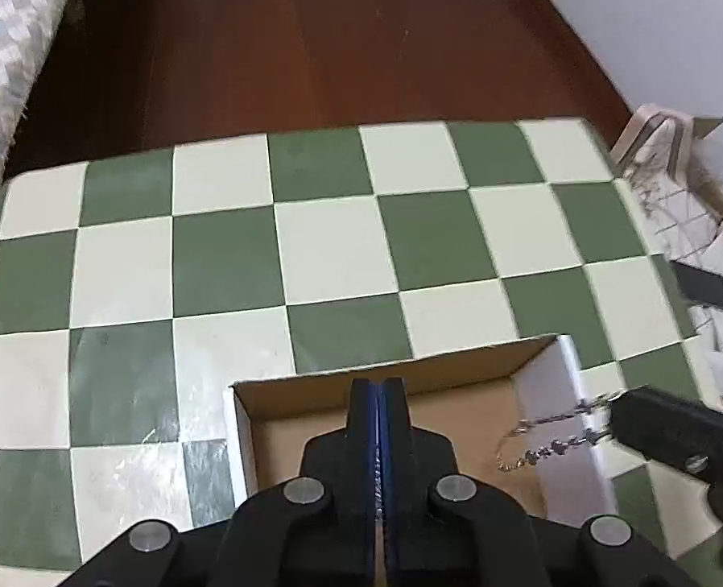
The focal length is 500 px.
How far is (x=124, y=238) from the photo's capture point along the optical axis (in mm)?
327

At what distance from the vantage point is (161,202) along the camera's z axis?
0.343 m

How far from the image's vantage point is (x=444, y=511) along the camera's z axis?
7.5cm

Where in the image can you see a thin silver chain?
(554, 434)

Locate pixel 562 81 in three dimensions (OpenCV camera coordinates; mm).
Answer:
(545, -568, 1172)

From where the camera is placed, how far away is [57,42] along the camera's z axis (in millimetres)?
1020

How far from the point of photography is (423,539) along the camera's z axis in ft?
0.239

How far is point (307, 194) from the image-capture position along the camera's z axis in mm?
360

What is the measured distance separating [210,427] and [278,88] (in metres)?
0.904

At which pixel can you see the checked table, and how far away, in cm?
(328, 239), 34.7 cm

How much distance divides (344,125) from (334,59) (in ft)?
0.723

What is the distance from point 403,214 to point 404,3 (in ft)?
3.769

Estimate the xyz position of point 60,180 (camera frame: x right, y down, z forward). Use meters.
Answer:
(-0.245, -0.087, 0.341)

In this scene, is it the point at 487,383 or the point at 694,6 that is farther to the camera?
the point at 694,6

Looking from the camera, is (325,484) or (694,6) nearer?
(325,484)

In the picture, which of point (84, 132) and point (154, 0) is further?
point (154, 0)

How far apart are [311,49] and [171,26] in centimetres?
38.8

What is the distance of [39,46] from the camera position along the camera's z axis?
46.1 cm

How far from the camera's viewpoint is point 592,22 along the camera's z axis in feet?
3.518
